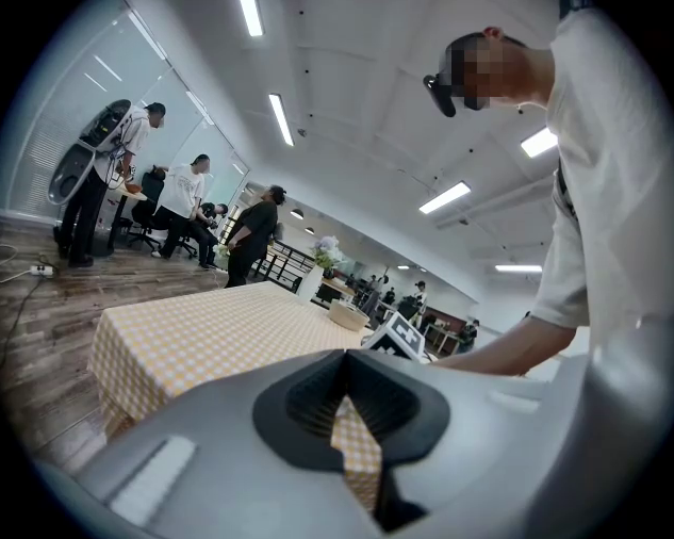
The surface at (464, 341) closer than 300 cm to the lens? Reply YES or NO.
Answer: NO
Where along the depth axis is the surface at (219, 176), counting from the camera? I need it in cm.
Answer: I'd estimate 278.2 cm.
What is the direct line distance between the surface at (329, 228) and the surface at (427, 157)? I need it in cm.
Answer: Around 378.4 cm.
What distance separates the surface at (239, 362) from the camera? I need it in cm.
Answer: I'd estimate 24.3 cm.
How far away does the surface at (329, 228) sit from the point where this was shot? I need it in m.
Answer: The camera is 5.598 m from the surface at (329, 228).
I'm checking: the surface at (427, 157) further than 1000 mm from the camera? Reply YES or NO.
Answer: YES
